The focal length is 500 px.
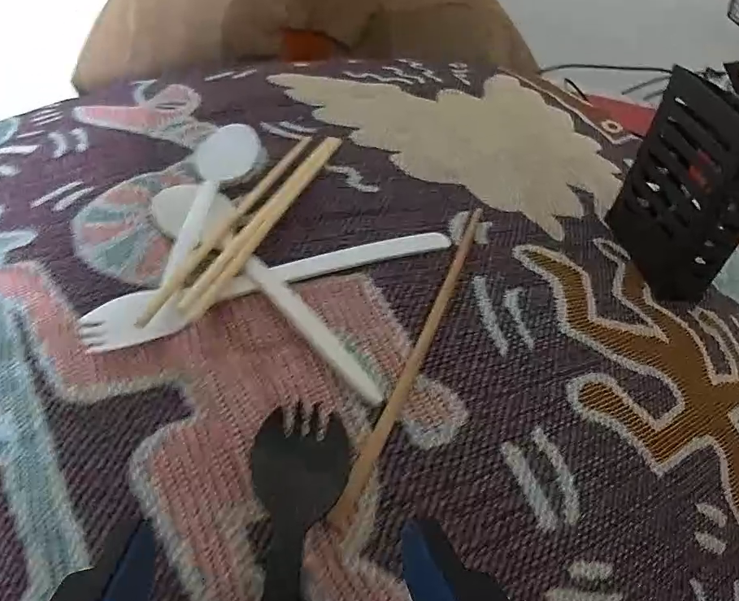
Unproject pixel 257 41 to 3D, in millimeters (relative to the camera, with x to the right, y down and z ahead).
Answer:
(-124, -336, 569)

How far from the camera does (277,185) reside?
0.873 ft

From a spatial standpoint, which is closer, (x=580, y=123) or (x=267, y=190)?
(x=267, y=190)

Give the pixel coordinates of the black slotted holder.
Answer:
[694,195]

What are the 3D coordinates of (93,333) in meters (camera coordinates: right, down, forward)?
(-0.111, 0.010, 0.181)

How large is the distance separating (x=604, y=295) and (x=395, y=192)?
0.431 feet

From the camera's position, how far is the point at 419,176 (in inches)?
11.95

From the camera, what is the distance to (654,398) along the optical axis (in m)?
0.216

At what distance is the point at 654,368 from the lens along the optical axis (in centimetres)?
23.0

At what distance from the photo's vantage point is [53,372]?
0.171 metres

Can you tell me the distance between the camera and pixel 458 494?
0.167m

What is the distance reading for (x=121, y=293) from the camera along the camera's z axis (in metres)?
0.206

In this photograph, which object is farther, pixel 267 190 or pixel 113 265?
pixel 267 190

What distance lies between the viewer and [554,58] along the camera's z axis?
1.079 meters

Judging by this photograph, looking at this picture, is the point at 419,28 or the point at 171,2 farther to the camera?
the point at 419,28

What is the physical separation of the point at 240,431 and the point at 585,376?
0.155 metres

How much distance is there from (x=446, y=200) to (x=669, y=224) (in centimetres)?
13.7

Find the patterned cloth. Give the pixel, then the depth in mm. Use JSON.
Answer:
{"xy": [637, 480], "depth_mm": 183}

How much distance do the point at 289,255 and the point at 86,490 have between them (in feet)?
0.458

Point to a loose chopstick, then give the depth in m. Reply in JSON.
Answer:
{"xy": [415, 369], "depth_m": 0.196}

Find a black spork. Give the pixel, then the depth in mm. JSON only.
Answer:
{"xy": [285, 546], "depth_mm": 136}
